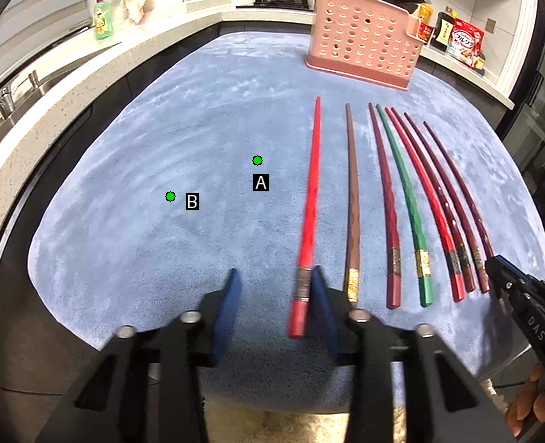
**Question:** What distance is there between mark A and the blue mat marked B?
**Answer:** 2.8 in

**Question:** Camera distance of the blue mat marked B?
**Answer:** 6.0 in

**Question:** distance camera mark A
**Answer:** 6.8 in

